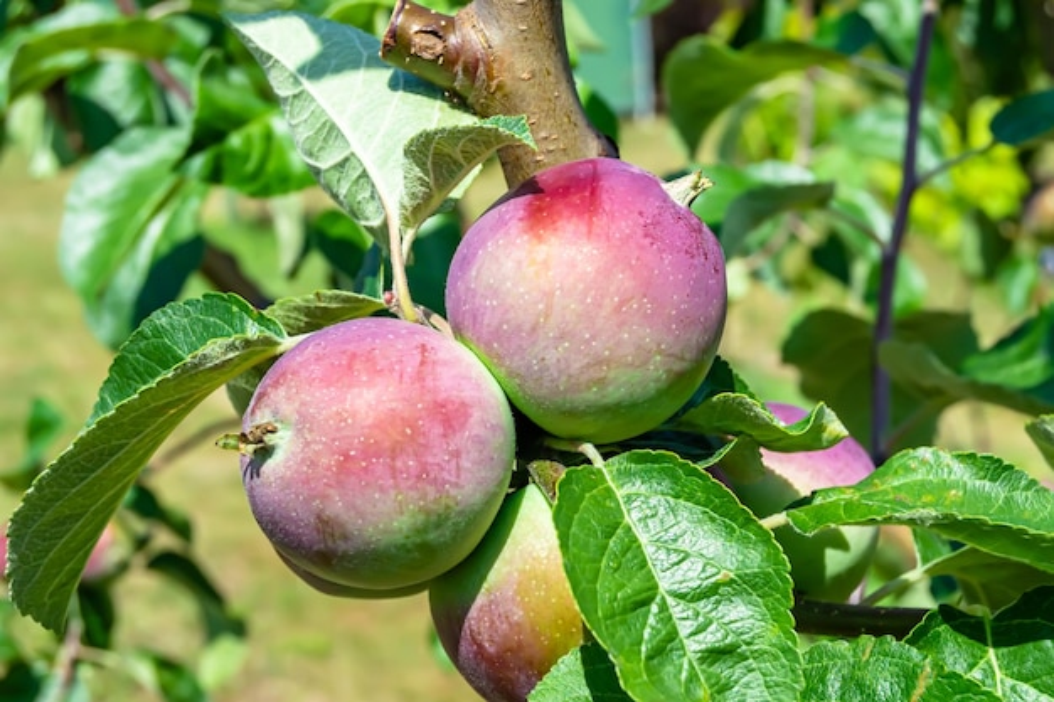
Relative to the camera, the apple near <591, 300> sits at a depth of 17.9 inches.
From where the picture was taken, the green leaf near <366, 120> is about 20.7 inches away.
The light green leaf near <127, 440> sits 18.5 inches from the camera.
